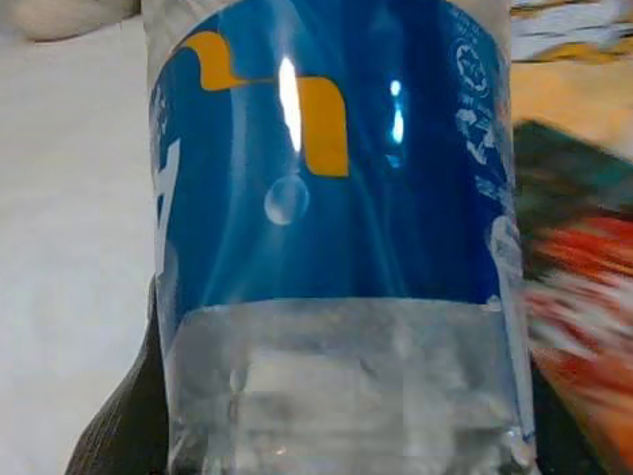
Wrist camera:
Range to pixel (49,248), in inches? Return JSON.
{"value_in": 15.7}
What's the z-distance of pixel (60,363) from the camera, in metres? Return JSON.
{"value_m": 0.291}
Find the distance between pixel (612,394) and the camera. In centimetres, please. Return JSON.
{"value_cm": 19.1}
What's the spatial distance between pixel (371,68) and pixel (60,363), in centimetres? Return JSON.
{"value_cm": 28.4}
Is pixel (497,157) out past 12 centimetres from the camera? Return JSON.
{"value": false}
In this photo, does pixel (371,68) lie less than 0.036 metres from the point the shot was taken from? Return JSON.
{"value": false}
